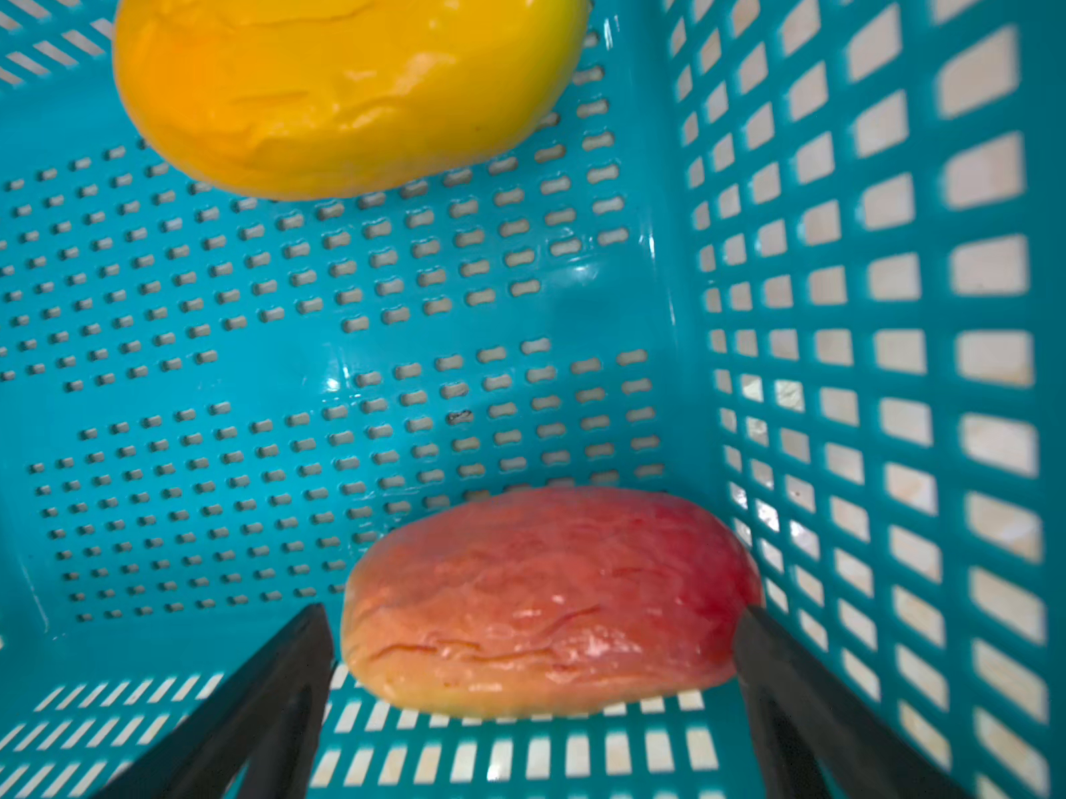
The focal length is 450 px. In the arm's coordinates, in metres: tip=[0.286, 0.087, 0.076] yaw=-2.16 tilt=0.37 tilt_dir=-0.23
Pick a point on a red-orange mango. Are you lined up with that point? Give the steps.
Red-orange mango: at (546, 594)
Spot straight below the gripper: (549, 608)
Error right in the picture ≈ 0.000 m
Error up in the picture ≈ 0.002 m
Picture right, in the arm's axes = (cos(yaw), sin(yaw)) = (cos(-2.16), sin(-2.16)) = (-0.556, -0.831)
Picture up, in the arm's axes = (-sin(yaw), cos(yaw)) = (0.831, -0.556)
Move = error right × picture right + error up × picture up = 0.000 × (-0.556, -0.831) + 0.002 × (0.831, -0.556) = (0.002, -0.001) m
Goal = tip + move = (0.286, 0.087) + (0.002, -0.001) = (0.288, 0.086) m
Distance to move = √(0.002² + (-0.001)²) = 0.002 m
Lined up (within 0.02 m)? 0.002 < 0.02, so yes
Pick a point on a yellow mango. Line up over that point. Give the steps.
Yellow mango: at (344, 90)
Spot straight below the gripper: (549, 608)
Error right in the picture ≈ -0.043 m
Error up in the picture ≈ 0.108 m
Picture right, in the arm's axes = (cos(yaw), sin(yaw)) = (cos(-2.16), sin(-2.16)) = (-0.556, -0.831)
Picture up, in the arm's axes = (-sin(yaw), cos(yaw)) = (0.831, -0.556)
Move = error right × picture right + error up × picture up = -0.043 × (-0.556, -0.831) + 0.108 × (0.831, -0.556) = (0.114, -0.024) m
Goal = tip + move = (0.286, 0.087) + (0.114, -0.024) = (0.400, 0.063) m
Distance to move = √(0.114² + (-0.024)²) = 0.116 m
Lined up to begin with (within 0.02 m)? 0.116 ≥ 0.02, so no
